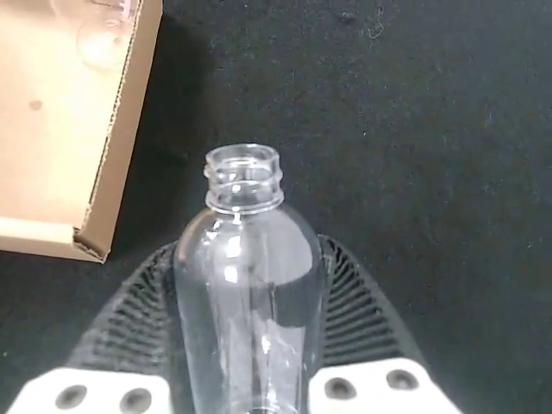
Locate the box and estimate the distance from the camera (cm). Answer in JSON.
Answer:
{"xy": [53, 129], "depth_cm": 20.6}

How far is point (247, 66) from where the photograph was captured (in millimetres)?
239

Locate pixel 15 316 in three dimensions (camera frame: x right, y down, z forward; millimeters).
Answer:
(-114, 52, 176)

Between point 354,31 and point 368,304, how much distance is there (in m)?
0.215

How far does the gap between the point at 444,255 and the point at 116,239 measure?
171 mm

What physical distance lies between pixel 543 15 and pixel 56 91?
33.8cm

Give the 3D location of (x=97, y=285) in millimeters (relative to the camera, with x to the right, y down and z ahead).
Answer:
(-82, 39, 185)

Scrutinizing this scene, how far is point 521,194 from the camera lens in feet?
0.756

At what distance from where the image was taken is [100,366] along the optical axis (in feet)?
0.273

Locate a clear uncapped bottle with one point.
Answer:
[245, 260]

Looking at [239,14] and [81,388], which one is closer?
[81,388]

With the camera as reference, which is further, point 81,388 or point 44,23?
point 44,23

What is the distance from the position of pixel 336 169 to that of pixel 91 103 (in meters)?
0.139

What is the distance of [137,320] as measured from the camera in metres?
0.097

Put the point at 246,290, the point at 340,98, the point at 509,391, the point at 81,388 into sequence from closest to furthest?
the point at 81,388
the point at 246,290
the point at 509,391
the point at 340,98

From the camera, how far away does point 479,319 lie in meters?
0.202

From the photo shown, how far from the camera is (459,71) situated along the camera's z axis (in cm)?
26.0

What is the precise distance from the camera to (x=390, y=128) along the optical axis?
0.238m

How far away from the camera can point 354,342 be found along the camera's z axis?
89 millimetres
